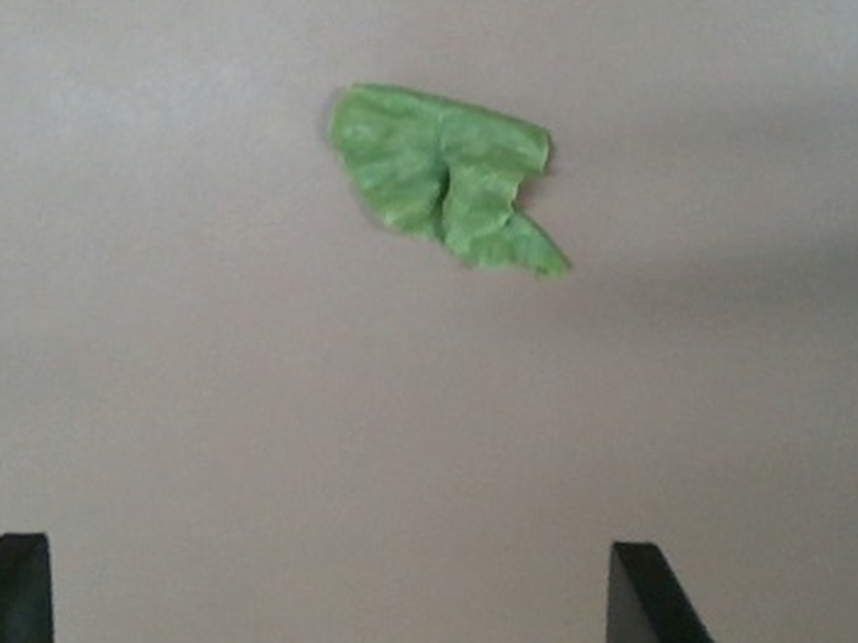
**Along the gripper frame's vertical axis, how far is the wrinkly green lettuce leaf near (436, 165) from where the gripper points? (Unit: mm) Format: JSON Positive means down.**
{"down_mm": -67}

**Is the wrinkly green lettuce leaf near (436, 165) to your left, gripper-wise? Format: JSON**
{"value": false}

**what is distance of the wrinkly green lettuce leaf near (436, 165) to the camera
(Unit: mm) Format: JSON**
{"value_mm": 511}

